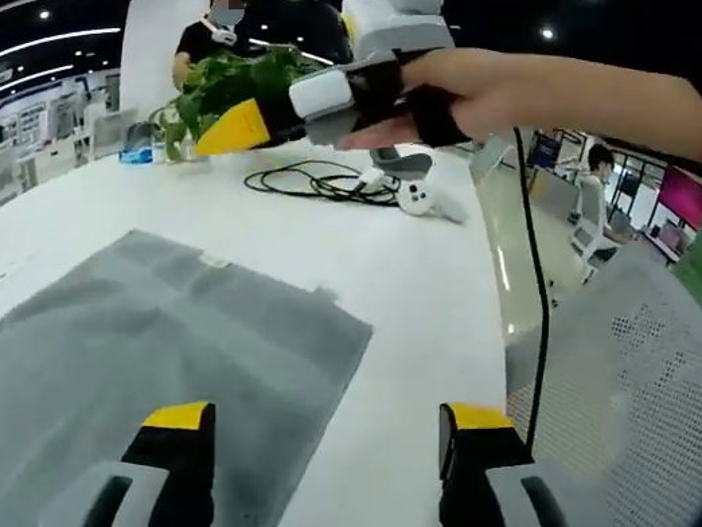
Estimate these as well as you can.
The white desk at (x=414, y=288) lies at a distance from the grey towel at (x=147, y=355) of about 27 cm.
The estimated depth of the white desk at (x=414, y=288) from the camera is 31 cm.
The point at (x=511, y=69) sits 12 cm from the camera.
The Euclidean distance from the point at (x=293, y=382) to the point at (x=449, y=106) measures 22 cm.
